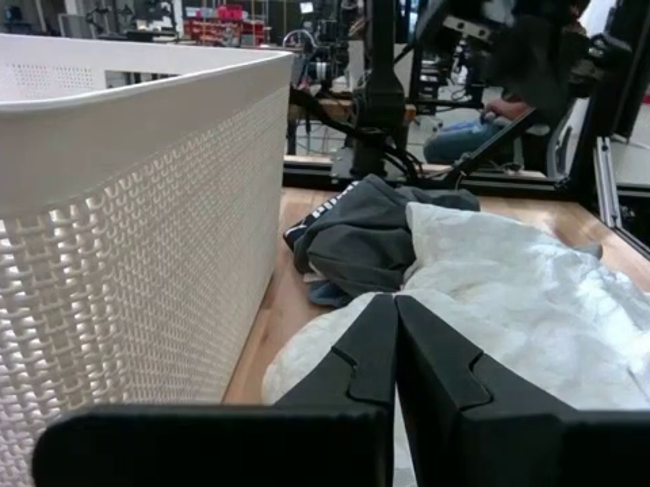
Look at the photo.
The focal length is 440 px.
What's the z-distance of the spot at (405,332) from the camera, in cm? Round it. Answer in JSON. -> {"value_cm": 9}
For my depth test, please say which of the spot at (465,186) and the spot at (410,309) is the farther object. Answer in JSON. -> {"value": "spot at (465,186)"}
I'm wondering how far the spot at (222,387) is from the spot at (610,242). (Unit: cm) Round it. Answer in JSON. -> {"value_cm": 59}
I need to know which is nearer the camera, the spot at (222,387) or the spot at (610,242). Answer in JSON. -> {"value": "spot at (222,387)"}
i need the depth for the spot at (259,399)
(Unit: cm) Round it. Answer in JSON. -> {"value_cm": 30}
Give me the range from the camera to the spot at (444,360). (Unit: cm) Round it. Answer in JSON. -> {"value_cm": 7}
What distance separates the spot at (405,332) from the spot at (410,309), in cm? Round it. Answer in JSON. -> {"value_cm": 1}
